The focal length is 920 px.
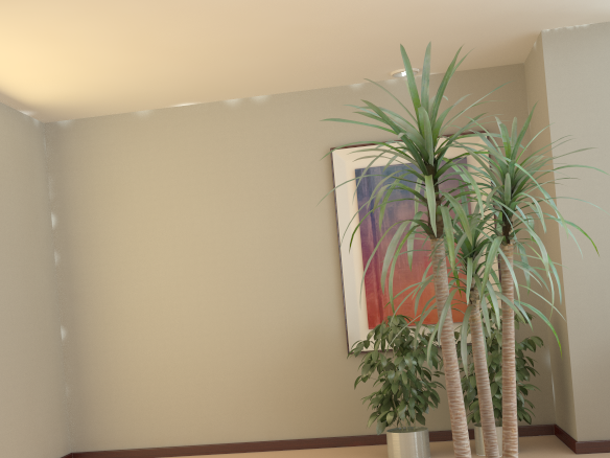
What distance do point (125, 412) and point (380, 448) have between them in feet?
7.37

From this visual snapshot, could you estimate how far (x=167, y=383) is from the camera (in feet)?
26.0

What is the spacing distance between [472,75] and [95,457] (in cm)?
459

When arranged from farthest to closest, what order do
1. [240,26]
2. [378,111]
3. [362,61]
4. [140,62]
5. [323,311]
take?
1. [323,311]
2. [362,61]
3. [140,62]
4. [240,26]
5. [378,111]

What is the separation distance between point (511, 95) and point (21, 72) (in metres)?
3.91

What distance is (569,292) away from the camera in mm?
6726

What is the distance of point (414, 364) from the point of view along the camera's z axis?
681 cm

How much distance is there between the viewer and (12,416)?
22.4ft

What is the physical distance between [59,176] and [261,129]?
186cm

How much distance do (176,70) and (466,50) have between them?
221 centimetres

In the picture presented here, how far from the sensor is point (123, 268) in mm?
8030

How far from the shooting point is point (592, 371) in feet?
21.9

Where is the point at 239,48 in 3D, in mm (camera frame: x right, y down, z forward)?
(-461, -1250, 6521)

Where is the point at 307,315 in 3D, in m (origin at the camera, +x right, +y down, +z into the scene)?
(0.02, 0.74, 7.84)

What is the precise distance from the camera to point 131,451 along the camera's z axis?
7887 millimetres

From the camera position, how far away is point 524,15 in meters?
6.46

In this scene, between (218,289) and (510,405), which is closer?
(510,405)

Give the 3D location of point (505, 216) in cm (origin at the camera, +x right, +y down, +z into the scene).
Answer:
(65, -4, 309)

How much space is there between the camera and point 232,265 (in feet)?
26.0

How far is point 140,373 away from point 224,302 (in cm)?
98

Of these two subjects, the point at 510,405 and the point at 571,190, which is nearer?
the point at 510,405

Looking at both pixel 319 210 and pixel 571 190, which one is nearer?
pixel 571 190

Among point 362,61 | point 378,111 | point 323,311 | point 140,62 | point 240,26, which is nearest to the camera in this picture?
point 378,111
